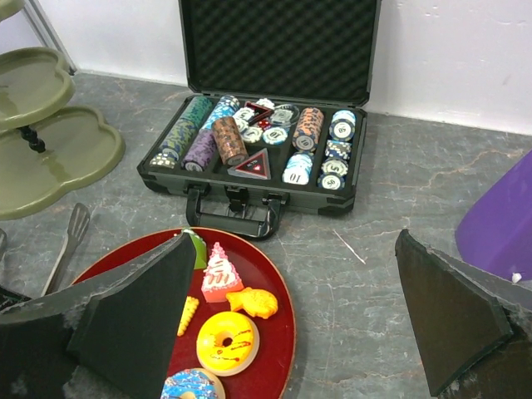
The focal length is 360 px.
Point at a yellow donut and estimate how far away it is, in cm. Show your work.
Pixel: (228, 337)
Edges: (227, 312), (227, 376)
Apparent size = 376 - 312 = 64 px
Actual size ≈ 6.6 cm
Depth = focal length · actual size / apparent size = 360 · 6.6 / 64 = 37.1 cm
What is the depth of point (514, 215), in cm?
38.8
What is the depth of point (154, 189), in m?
0.570
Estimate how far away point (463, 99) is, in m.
0.641
